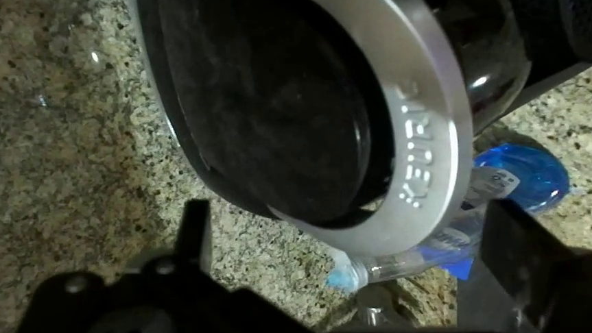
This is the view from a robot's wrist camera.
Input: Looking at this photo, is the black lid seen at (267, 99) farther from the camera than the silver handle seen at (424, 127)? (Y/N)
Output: Y
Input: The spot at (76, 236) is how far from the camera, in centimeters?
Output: About 52.4 cm from the camera.
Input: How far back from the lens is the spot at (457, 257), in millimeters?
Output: About 462 mm from the camera.
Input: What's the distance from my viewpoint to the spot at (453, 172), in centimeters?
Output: It's roughly 17.0 cm from the lens.
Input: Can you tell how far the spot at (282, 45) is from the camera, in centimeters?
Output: Roughly 19.2 cm.
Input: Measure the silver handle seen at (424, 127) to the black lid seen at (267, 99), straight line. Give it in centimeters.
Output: About 7.1 cm, straight-line.
